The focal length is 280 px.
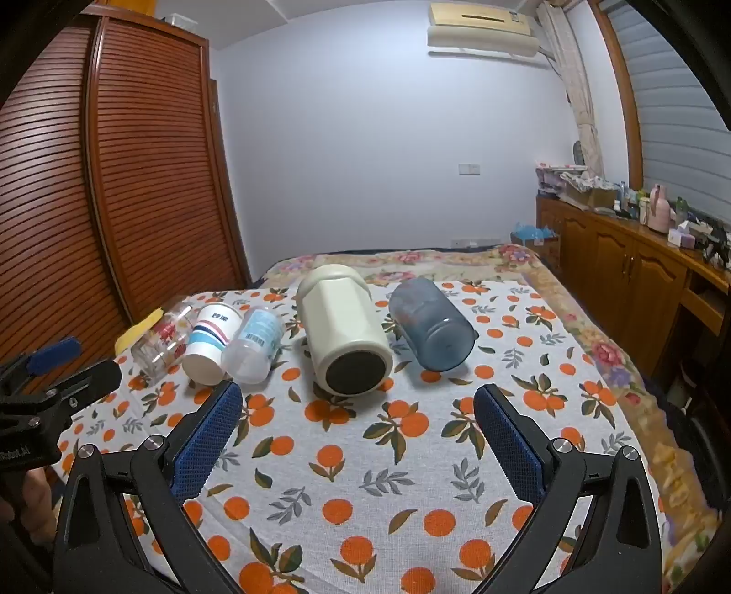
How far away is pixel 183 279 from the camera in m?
0.966

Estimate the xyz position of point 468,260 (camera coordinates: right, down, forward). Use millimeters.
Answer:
(534, -209, 1278)

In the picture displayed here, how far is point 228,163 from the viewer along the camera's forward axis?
2009mm

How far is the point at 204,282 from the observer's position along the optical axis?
1.100m

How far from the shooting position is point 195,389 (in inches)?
10.83

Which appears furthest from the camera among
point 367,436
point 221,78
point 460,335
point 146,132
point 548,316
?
point 221,78

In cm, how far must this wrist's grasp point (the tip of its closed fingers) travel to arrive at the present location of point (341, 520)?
11.0

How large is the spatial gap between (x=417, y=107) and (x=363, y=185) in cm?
75.2

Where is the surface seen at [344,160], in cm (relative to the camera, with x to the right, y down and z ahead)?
(-9.7, -108.1, 193.4)

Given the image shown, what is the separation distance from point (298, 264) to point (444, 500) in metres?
1.371

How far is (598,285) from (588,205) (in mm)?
488

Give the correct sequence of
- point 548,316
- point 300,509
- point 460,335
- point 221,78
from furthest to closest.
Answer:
point 221,78
point 548,316
point 460,335
point 300,509

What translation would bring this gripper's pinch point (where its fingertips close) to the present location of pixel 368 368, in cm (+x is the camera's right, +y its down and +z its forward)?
(0.9, 1.9, 10.8)

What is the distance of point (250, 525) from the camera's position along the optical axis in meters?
0.141

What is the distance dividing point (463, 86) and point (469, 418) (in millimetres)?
2274

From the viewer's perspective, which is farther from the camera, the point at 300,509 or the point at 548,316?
the point at 548,316

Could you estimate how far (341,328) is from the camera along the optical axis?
0.235 m

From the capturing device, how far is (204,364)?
0.862ft

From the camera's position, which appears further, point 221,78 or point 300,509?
point 221,78

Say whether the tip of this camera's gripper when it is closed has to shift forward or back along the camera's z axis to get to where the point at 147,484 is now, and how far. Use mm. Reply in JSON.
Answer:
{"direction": "back", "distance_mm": 86}

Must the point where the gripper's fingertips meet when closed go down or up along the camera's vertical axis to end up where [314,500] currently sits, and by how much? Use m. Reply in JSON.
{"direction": "down", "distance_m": 0.103}

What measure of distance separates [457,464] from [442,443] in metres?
0.023

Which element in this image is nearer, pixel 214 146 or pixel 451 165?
pixel 214 146

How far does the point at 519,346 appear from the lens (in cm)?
28.4

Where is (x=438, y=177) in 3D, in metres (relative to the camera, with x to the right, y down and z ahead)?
(0.608, -0.951, 1.910)

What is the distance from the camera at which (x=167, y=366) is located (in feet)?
0.989
